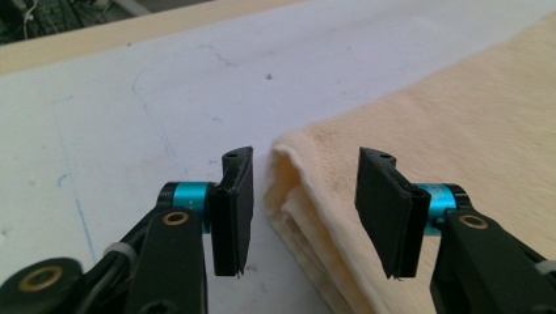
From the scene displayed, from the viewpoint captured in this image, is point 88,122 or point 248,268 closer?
point 248,268

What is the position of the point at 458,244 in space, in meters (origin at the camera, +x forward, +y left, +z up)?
(0.062, -0.040, -0.019)

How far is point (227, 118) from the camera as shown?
19.3cm

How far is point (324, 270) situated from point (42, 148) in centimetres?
17.7

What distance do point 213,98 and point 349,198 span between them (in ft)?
0.383

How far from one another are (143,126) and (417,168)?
0.581 feet

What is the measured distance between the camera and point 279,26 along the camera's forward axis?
0.270 metres

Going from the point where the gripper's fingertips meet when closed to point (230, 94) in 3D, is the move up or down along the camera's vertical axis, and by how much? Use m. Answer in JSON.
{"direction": "up", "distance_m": 0.053}

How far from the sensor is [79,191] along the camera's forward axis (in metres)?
0.153

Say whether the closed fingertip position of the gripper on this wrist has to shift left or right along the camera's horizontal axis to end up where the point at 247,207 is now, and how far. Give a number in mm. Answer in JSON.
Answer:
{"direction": "left", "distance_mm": 19}

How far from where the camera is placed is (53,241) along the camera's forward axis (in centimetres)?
13.6

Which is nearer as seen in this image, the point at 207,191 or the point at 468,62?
the point at 207,191

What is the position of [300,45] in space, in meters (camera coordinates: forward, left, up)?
(0.253, -0.020, 0.100)

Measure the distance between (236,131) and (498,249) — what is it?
0.151 meters

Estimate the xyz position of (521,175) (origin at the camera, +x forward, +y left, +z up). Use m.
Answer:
(0.179, -0.155, -0.012)

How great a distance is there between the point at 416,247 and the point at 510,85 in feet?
0.798

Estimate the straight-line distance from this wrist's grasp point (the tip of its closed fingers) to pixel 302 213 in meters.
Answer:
0.039

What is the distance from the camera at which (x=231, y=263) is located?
0.076m

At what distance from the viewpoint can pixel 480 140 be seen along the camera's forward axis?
196 millimetres

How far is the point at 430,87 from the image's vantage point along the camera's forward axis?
22.9 cm

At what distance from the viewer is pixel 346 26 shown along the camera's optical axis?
27.8cm

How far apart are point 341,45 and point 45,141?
0.773 feet

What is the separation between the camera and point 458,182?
17.3cm

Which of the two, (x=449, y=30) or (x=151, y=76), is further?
(x=449, y=30)

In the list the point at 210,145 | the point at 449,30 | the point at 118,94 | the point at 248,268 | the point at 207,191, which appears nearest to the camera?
the point at 207,191

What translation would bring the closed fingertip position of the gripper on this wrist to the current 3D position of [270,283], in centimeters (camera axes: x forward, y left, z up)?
(1.8, 1.3, -5.1)

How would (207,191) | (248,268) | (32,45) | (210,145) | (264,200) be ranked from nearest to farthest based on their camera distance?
(207,191) < (248,268) < (264,200) < (210,145) < (32,45)
